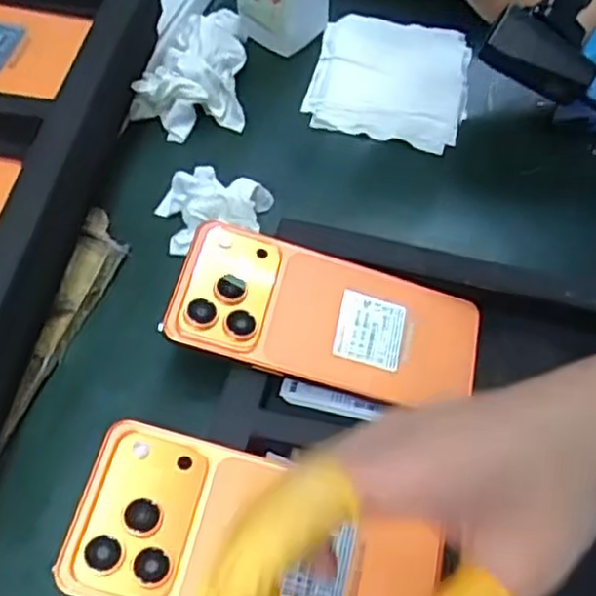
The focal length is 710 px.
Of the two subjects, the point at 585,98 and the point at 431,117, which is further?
the point at 431,117

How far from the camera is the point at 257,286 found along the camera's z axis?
1.238ft

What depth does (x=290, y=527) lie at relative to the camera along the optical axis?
0.597 ft

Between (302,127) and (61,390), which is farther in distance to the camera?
(302,127)

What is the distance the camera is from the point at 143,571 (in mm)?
296

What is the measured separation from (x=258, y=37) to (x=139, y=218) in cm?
17.0

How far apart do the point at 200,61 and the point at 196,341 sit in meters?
0.214

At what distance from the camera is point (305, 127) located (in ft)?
1.640

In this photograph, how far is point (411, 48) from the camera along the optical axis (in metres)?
0.513

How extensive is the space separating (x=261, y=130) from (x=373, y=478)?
351 millimetres

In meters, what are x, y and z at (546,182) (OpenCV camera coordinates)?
(0.170, -0.079, 0.480)

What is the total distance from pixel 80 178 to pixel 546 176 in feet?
1.006

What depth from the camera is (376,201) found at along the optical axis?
1.647 ft

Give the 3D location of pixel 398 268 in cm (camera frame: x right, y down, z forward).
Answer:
(5.7, -1.7, 40.2)

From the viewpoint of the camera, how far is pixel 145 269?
1.441 ft

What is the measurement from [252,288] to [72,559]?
6.12 inches

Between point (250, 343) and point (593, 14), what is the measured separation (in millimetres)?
293

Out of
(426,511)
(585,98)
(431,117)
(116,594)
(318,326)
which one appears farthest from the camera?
(431,117)

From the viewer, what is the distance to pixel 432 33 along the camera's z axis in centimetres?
51.9

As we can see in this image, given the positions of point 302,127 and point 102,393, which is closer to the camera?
point 102,393

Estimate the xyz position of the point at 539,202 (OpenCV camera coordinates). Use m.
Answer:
(0.166, -0.066, 0.482)

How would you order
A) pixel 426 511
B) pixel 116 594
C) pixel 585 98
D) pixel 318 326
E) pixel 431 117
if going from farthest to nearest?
1. pixel 431 117
2. pixel 585 98
3. pixel 318 326
4. pixel 116 594
5. pixel 426 511

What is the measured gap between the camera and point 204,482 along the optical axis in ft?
1.055
